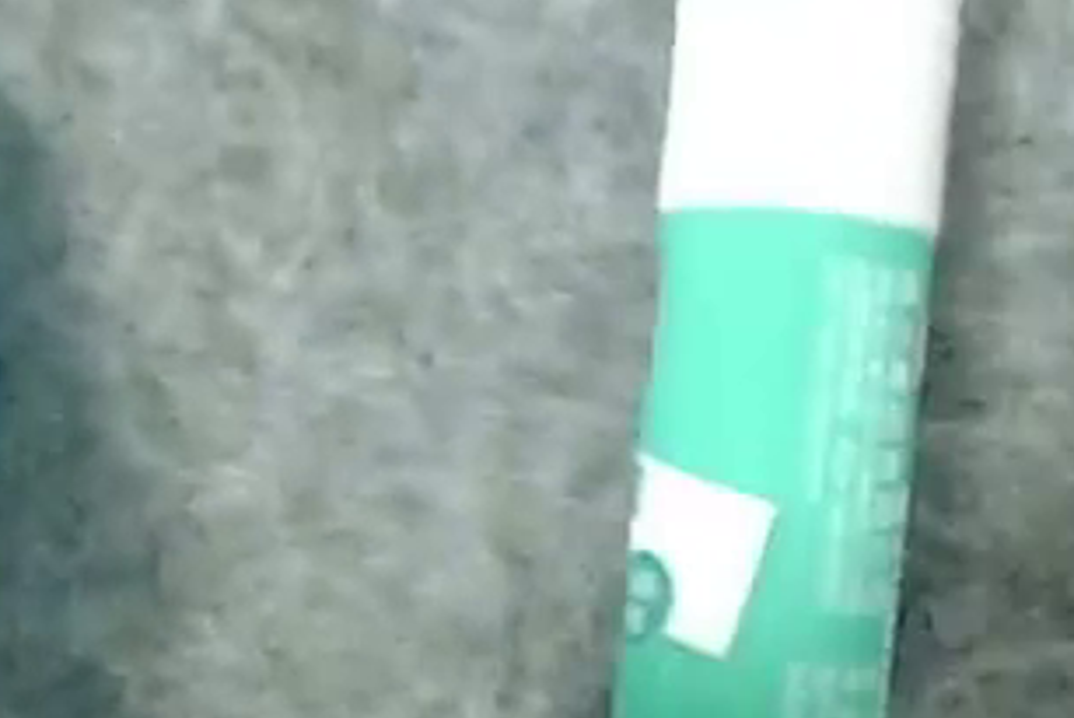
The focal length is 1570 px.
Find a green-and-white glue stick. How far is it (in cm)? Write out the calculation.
Pixel: (767, 485)
Endpoints: (638, 473), (906, 499)
Span in pixels = √((906 - 638)² + (499 - 473)²) = 269 px
Real span ≈ 1.9 cm
Distance from the camera = focal length · real span / span in pixels = 1570 · 1.9 / 269 = 11.1 cm
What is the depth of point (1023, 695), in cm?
12.5
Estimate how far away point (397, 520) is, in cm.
12.8
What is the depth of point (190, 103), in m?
0.13
